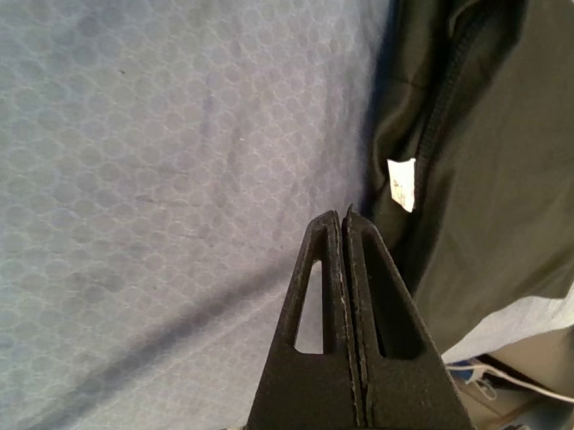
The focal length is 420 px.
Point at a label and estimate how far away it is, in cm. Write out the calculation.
Location: (401, 184)
Edge pixels: (401, 162), (401, 206)
Apparent size = 206 - 162 = 44 px
True size ~ 2.3 cm
Depth = focal length * true size / apparent size = 420 * 2.3 / 44 = 22.0 cm
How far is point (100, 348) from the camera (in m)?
0.169
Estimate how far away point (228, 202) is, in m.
0.187
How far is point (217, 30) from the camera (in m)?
0.157
